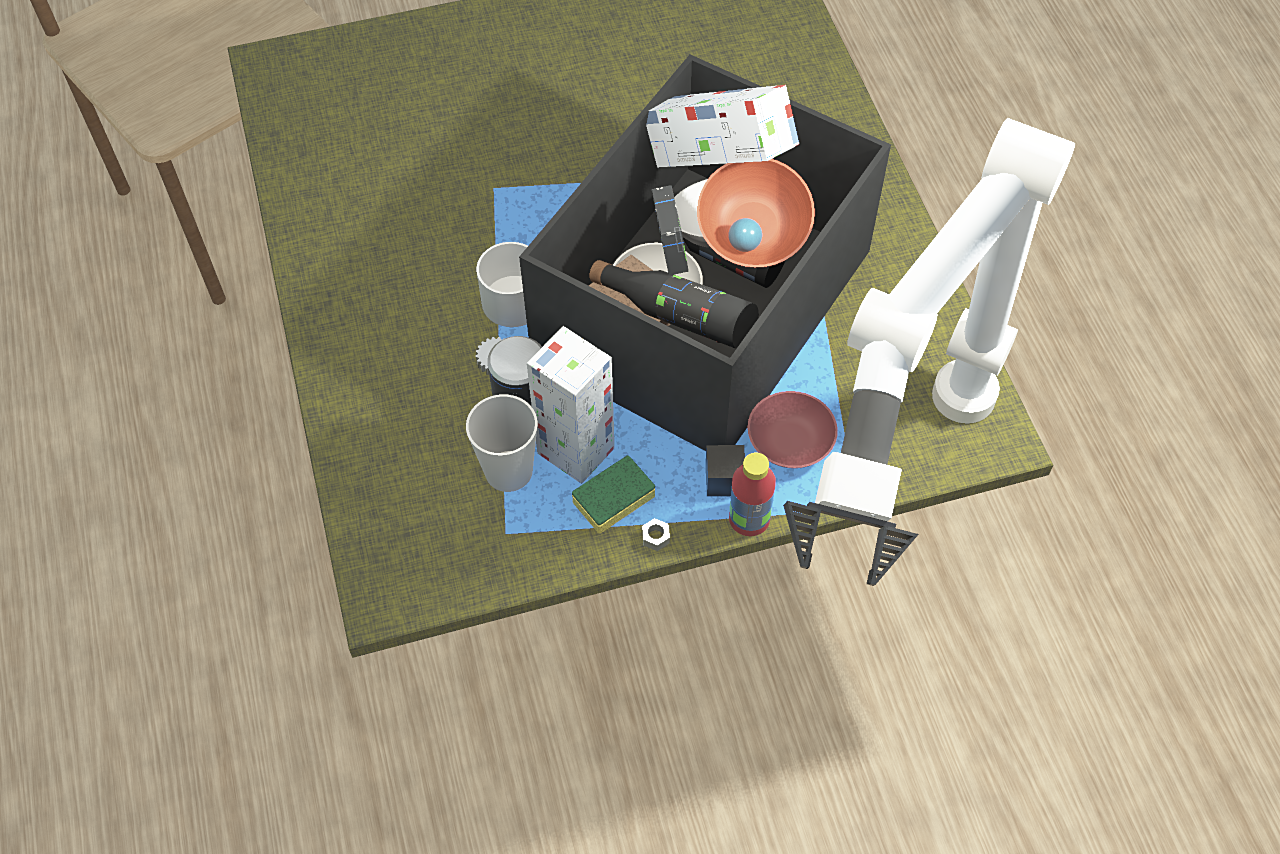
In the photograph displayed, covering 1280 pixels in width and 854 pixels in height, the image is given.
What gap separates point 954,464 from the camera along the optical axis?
1.942m

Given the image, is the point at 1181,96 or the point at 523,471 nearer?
the point at 523,471

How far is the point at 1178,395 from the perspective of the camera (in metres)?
2.979

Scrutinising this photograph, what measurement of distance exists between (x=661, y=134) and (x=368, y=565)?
2.185ft

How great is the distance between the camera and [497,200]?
2.171m

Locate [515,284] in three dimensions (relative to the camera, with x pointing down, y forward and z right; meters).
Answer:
(-0.196, 2.088, -0.171)

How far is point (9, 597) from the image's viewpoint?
9.053ft

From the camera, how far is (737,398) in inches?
72.88

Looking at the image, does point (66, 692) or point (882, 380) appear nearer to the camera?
point (882, 380)

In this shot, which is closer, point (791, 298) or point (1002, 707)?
point (791, 298)

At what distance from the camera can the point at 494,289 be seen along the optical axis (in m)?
2.083

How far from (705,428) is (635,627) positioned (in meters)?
0.898

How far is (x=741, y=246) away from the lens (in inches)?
74.93

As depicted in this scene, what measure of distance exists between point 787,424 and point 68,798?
144.7 centimetres

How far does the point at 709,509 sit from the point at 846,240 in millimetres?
394

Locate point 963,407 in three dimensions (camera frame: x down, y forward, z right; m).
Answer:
(-0.025, 1.946, 0.415)

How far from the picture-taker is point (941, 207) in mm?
3228
